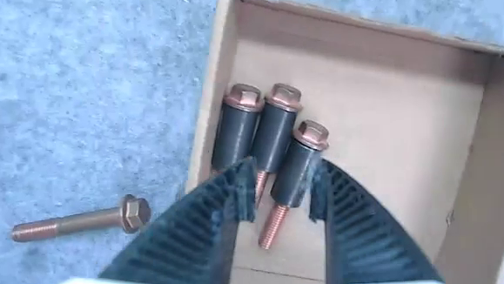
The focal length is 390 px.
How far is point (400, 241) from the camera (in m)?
0.091
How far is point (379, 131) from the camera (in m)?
0.220
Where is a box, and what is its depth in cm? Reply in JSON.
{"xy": [383, 105], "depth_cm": 21.7}
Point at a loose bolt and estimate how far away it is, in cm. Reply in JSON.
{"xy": [78, 220], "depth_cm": 21.3}
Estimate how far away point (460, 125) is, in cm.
22.1
